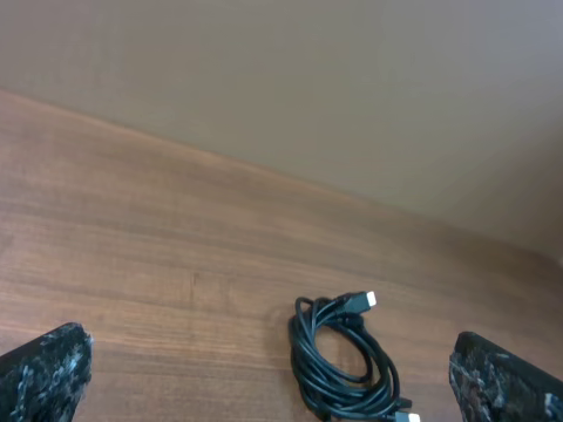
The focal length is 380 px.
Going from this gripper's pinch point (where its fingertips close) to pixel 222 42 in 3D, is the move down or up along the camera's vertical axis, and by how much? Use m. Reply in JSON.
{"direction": "up", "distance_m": 0.271}

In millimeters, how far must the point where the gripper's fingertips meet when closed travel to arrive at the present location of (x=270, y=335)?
283

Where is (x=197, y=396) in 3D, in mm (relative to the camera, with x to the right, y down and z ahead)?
(-64, 141, 285)

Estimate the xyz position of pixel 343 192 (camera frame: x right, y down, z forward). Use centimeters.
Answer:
(11.6, -3.4, 72.4)

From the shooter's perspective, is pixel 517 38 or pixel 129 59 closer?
pixel 129 59

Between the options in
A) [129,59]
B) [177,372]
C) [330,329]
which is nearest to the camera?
[177,372]

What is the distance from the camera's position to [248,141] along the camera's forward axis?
0.627 metres

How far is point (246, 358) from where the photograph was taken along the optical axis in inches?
13.13

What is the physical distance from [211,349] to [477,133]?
0.624m

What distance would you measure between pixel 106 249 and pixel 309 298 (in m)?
0.222

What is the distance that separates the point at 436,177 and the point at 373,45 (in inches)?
11.87

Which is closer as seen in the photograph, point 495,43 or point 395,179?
point 495,43

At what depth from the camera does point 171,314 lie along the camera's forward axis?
335 millimetres

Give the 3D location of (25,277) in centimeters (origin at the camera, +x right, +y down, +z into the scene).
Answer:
(-20.8, 5.4, 30.2)

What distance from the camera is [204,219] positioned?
0.470m

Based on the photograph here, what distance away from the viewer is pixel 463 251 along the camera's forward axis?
2.450 feet

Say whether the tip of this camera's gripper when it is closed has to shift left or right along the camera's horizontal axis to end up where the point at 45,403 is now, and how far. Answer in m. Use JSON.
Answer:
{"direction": "left", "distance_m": 0.048}

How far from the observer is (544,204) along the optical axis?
845 mm

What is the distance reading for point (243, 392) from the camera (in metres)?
0.305

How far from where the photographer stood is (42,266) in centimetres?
31.7

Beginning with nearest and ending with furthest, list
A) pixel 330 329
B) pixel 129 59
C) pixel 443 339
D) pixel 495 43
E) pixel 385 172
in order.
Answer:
pixel 330 329 < pixel 443 339 < pixel 129 59 < pixel 495 43 < pixel 385 172

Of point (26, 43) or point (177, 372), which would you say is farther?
point (26, 43)

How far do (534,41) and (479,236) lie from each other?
1.364 ft

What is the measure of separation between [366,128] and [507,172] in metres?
0.338

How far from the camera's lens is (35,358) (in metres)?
0.073

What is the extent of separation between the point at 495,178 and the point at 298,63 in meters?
0.484

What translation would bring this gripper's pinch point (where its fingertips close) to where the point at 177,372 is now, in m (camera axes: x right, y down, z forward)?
(-0.079, 0.092, 0.199)
